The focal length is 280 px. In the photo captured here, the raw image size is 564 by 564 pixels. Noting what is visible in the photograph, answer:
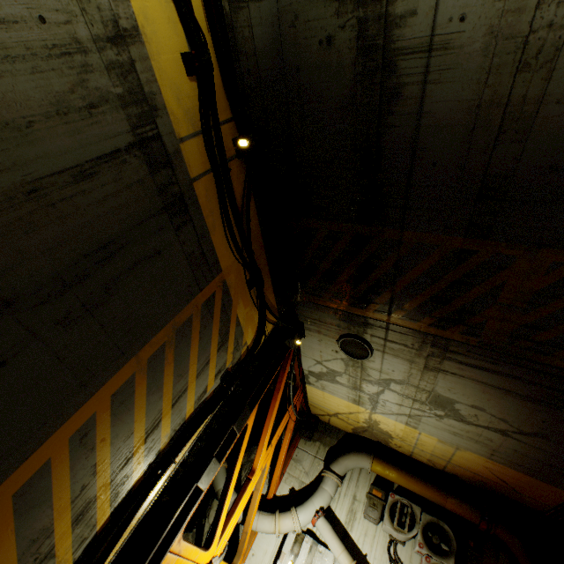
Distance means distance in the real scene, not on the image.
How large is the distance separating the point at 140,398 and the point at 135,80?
3292mm

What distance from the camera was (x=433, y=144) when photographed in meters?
3.45

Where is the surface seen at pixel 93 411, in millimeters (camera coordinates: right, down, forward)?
(-1896, 1310, 2842)

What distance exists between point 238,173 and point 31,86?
92.1 inches

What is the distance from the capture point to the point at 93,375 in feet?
9.06

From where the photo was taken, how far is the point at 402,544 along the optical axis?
7.43 meters

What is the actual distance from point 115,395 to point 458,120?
4862 millimetres

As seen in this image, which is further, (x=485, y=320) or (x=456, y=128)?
(x=485, y=320)

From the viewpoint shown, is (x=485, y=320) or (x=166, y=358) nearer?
(x=166, y=358)

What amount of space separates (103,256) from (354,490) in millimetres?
9580

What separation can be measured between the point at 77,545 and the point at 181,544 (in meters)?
2.46

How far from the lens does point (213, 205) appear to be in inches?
146

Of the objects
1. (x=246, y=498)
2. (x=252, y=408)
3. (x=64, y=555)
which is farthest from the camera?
(x=246, y=498)

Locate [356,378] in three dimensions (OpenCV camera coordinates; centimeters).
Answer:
(196, 254, 743)

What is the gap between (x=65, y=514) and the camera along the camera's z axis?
2.81 m

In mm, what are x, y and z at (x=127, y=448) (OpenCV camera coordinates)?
(-1816, 1960, 3311)

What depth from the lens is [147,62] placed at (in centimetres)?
257

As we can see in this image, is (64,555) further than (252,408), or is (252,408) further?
(252,408)

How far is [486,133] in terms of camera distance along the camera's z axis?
315 cm

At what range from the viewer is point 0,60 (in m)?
1.78

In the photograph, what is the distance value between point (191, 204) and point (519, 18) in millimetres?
3636

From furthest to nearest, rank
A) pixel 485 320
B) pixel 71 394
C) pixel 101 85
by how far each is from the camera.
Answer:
1. pixel 485 320
2. pixel 71 394
3. pixel 101 85

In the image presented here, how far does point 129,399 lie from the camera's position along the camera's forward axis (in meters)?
3.19
